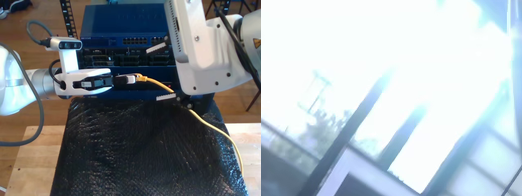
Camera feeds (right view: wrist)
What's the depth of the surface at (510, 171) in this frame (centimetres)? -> 265.9
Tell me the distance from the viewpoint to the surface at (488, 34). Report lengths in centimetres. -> 280.7
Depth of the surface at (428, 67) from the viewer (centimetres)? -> 281.5
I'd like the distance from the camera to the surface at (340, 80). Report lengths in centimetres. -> 286.1
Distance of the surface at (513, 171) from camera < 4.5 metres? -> yes
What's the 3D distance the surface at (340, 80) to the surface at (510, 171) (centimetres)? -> 87.9
